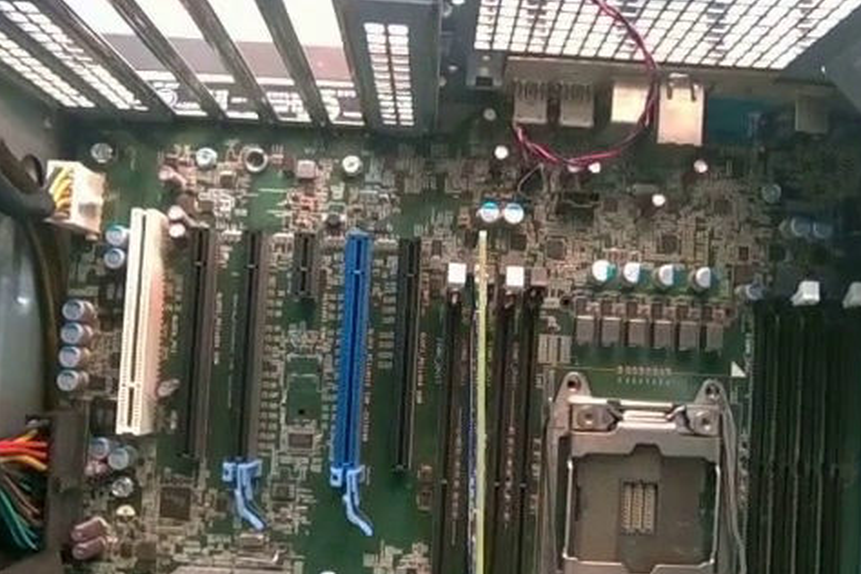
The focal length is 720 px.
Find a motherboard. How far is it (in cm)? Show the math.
Position in the image: (384, 376)
Edge pixels: (93, 435), (854, 435)
Size in the image = 854 - 93 = 761 px
True size ≈ 30.3 cm
Distance from the camera = focal length · true size / size in the image = 720 · 30.3 / 761 = 28.7 cm
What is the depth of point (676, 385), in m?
0.286
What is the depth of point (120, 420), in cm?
26.7
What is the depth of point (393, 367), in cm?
28.1
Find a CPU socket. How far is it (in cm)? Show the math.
Position in the image: (634, 542)
Edge pixels: (542, 502), (725, 510)
Size in the image = √((725 - 542)² + (510 - 502)²) = 183 px
True size ≈ 7.3 cm
Distance from the camera = focal length · true size / size in the image = 720 · 7.3 / 183 = 28.7 cm
